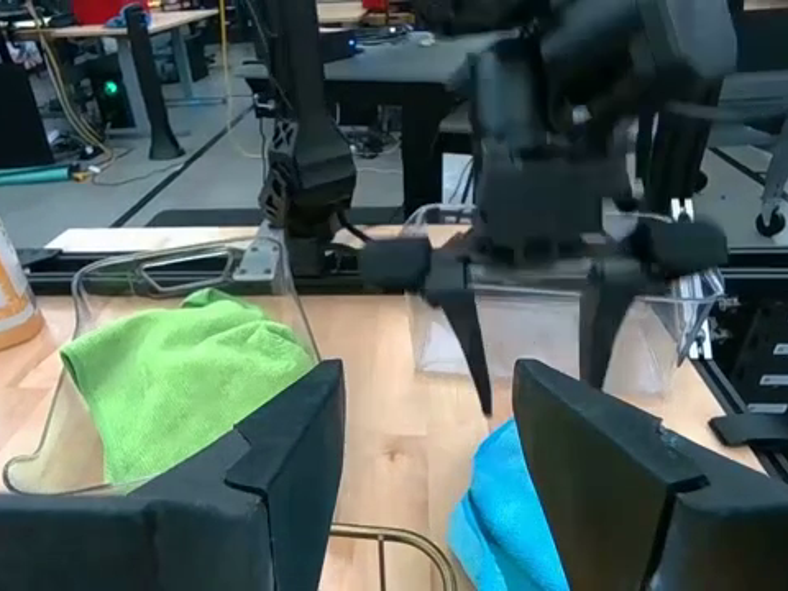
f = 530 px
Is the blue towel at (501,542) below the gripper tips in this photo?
Yes.
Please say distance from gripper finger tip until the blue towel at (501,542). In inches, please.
About 9.1 in straight-line.
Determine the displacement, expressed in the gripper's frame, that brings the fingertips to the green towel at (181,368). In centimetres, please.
Go 14.0 cm to the left, 10.3 cm down and 21.1 cm forward.
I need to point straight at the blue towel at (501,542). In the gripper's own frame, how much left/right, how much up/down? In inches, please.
To line the gripper up with the blue towel at (501,542) in its own frame, it should move 2.3 in to the right and 6.9 in down.
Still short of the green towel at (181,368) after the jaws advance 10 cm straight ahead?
yes
